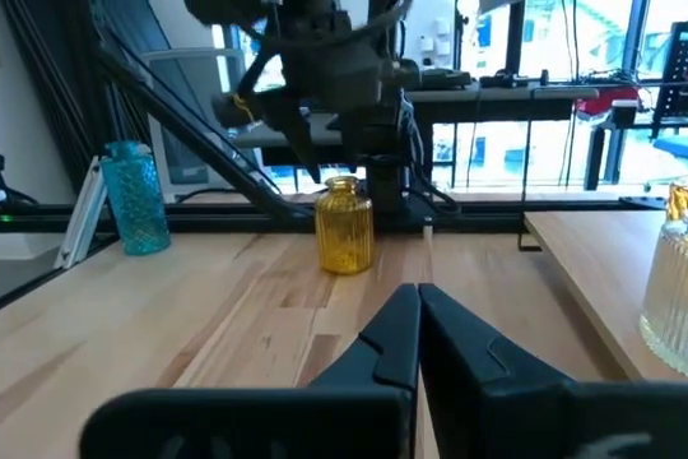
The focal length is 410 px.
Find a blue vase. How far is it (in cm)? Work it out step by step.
Position in the image: (128, 167)
Edges: (122, 142), (149, 253)
Apparent size = √((149 − 122)² + (253 − 142)²) = 114 px
Real size ≈ 13.7 cm
Depth = focal length × real size ÷ apparent size = 410 × 13.7 ÷ 114 = 49.3 cm
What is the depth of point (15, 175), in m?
2.33
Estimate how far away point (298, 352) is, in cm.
32.2
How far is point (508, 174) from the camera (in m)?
3.39
